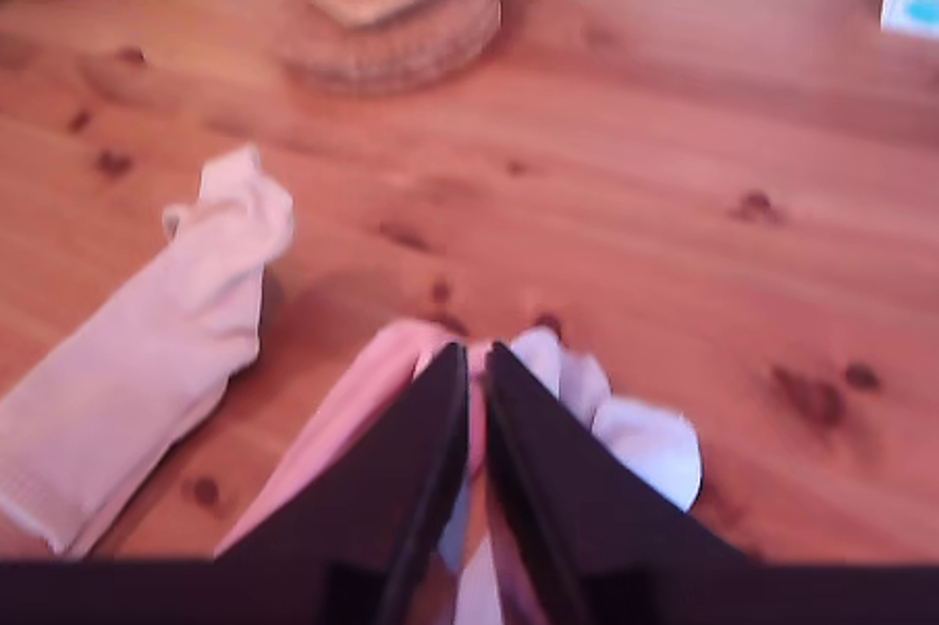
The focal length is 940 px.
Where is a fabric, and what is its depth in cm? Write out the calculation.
Position in the image: (57, 459)
Opposite edges: (78, 331), (186, 431)
Size in pixels = sqrt((186 - 78)^2 + (431 - 331)^2) = 147 px
Physical size ≈ 7.5 cm
Depth = focal length * physical size / size in pixels = 940 * 7.5 / 147 = 48.0 cm
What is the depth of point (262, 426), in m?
0.472
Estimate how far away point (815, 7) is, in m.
0.685
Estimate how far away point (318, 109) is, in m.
0.684
